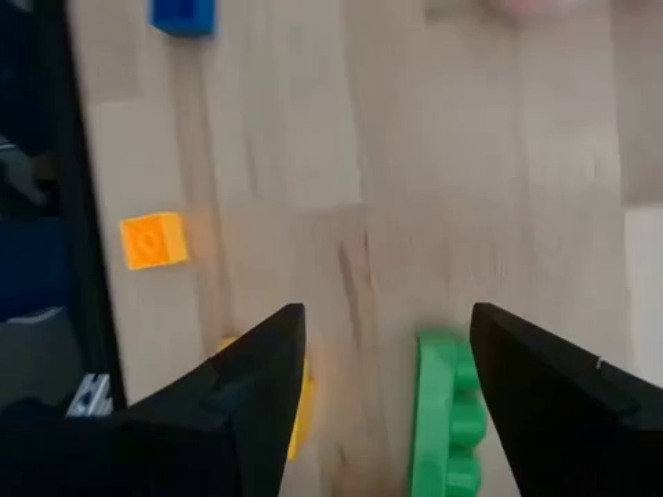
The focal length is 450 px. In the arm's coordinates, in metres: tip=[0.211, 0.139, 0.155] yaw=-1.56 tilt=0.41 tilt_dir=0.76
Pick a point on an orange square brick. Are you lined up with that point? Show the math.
Orange square brick: at (152, 235)
Spot straight below the gripper: (447, 263)
Error right in the picture ≈ -0.178 m
Error up in the picture ≈ 0.015 m
Picture right, in the arm's axes = (cos(yaw), sin(yaw)) = (cos(-1.56), sin(-1.56)) = (0.011, -1.000)
Picture up, in the arm's axes = (-sin(yaw), cos(yaw)) = (1.000, 0.011)
Move = error right × picture right + error up × picture up = -0.178 × (0.011, -1.000) + 0.015 × (1.000, 0.011) = (0.013, 0.178) m
New position = tip + move = (0.211, 0.139) + (0.013, 0.178) = (0.224, 0.317) m
Distance to move = √(0.013² + 0.178²) = 0.178 m
Lined up (within 0.02 m)? 0.178 ≥ 0.02, so no
